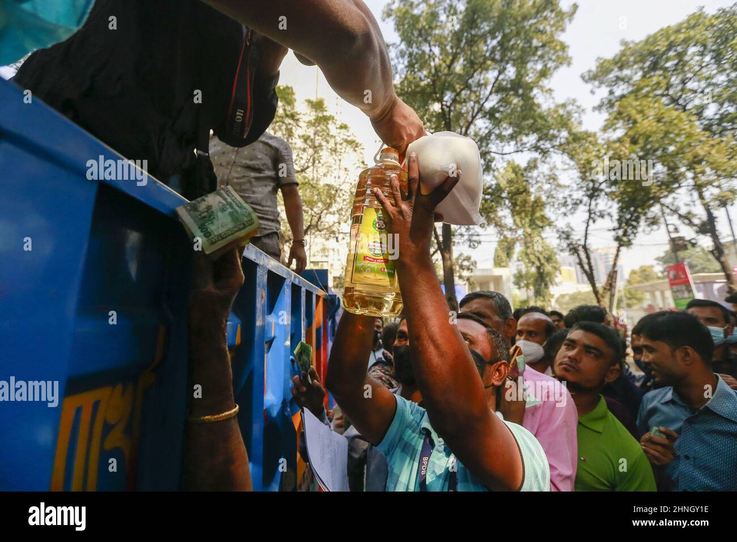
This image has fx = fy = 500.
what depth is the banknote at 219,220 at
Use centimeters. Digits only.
67.3
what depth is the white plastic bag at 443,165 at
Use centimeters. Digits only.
85.0
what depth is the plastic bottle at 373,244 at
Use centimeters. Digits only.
88.1
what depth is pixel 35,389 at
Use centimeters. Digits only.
47.9
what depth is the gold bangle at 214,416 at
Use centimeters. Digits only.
71.7
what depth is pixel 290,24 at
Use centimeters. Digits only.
61.8
